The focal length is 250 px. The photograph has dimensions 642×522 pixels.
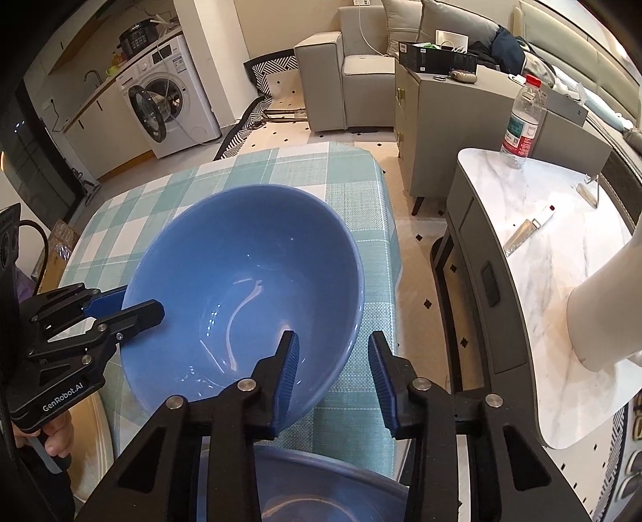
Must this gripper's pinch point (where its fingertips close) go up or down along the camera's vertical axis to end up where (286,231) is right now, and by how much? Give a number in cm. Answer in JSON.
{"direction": "up", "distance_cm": 7.0}

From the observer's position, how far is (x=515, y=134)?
33.7 centimetres

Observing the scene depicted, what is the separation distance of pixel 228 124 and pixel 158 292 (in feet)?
5.229

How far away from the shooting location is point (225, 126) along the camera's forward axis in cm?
127.4

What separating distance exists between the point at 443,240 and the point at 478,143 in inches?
10.94

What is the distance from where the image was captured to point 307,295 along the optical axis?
0.173 metres

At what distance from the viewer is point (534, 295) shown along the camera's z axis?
264 mm

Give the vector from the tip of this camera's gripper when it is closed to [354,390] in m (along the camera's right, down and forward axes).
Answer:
(0.015, 0.047, 0.040)

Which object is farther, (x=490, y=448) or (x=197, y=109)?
(x=197, y=109)

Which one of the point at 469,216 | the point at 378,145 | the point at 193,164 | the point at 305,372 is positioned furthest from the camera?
the point at 193,164

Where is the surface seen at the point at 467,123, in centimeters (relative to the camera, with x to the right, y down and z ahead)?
(32.3, -36.8, 43.5)

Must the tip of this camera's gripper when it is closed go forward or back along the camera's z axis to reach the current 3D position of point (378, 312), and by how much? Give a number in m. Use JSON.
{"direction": "forward", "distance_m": 0.068}

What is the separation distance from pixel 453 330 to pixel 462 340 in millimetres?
41

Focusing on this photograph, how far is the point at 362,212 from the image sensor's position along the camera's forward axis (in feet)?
0.820

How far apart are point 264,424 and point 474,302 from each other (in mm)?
481

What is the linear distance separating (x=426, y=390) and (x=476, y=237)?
42.2cm

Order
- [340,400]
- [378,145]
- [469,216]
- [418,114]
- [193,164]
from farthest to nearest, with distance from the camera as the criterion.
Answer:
[193,164]
[378,145]
[418,114]
[469,216]
[340,400]

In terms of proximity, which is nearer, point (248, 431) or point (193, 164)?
point (248, 431)

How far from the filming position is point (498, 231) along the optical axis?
0.323 m

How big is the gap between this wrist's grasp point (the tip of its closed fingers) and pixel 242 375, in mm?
83

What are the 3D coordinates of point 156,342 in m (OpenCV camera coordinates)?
(-0.126, 0.046, 0.139)

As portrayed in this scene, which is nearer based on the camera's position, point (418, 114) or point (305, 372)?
point (305, 372)

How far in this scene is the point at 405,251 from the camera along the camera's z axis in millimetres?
744

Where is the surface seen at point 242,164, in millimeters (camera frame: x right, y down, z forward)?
(-137, -174, 330)

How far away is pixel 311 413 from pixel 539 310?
1.069 ft

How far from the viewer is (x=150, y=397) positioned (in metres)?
0.103

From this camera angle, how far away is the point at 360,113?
3.257 feet
